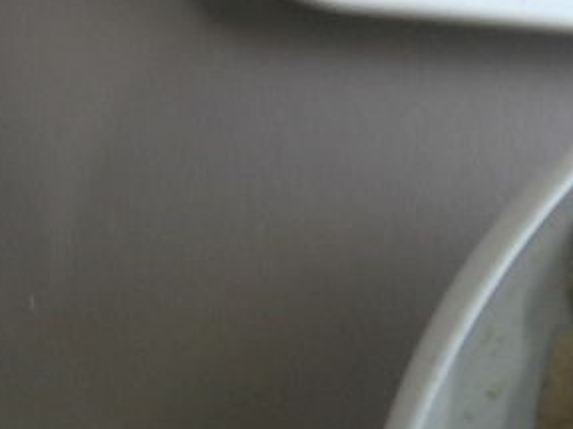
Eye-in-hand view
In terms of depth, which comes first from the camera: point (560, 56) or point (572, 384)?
point (572, 384)

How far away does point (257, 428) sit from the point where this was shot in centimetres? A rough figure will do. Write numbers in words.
twenty centimetres

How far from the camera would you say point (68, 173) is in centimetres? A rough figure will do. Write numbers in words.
eighteen centimetres

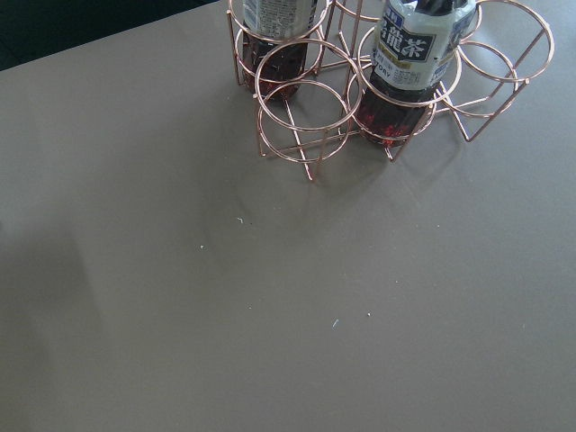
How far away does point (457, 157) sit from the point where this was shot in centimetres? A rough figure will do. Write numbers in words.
forty-five centimetres

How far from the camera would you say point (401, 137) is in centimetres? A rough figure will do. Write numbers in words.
forty-one centimetres

